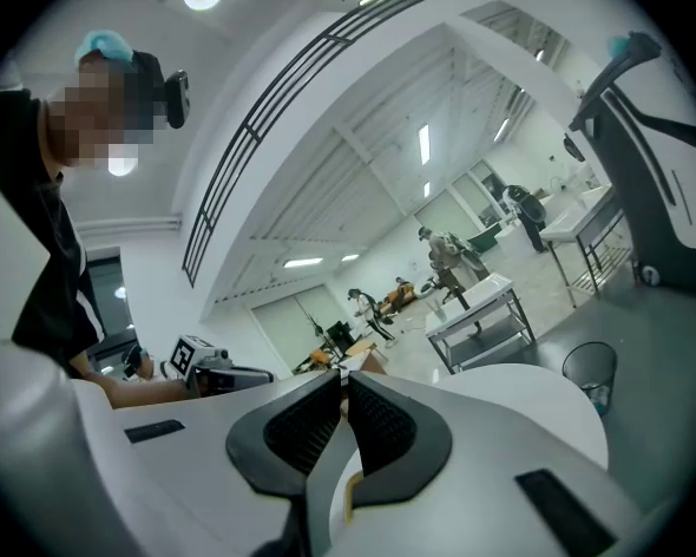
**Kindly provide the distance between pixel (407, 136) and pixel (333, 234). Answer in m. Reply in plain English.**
Close to 2.53 meters.

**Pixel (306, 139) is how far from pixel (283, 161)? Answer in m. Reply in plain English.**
My estimate is 0.27 meters.

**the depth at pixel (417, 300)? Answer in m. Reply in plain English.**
Roughly 5.70 meters.

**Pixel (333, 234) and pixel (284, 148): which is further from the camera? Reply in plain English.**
Pixel (333, 234) is the farther one.

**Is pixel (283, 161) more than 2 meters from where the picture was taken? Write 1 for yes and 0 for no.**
0

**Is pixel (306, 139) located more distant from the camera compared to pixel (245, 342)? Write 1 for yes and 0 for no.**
0

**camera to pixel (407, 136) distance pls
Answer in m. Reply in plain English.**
2.35 meters, roughly.

